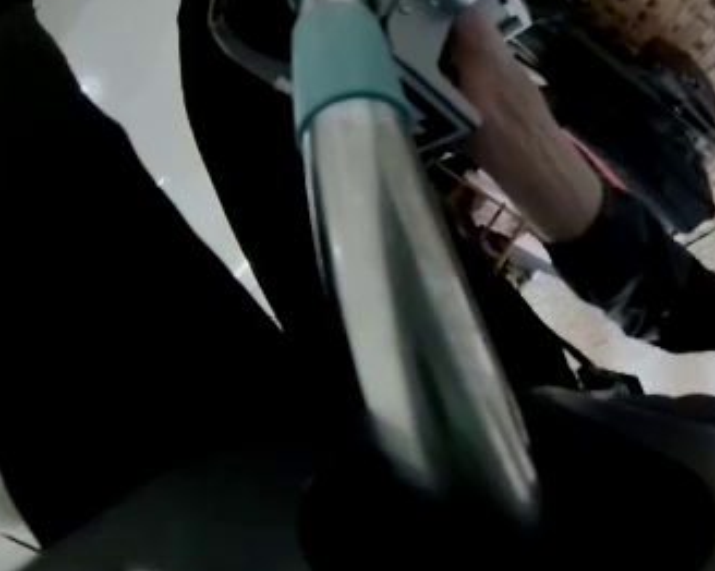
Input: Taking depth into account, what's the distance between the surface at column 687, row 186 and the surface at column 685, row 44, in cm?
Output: Roughly 51.0 cm.
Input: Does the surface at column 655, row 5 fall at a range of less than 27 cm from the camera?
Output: No
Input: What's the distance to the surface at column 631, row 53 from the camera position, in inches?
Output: Estimated at 26.7 in.
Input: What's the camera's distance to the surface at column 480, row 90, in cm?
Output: 15.3 cm from the camera.
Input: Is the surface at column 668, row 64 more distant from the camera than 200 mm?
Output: Yes
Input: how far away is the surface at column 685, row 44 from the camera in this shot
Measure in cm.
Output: Maybe 51.6 cm.
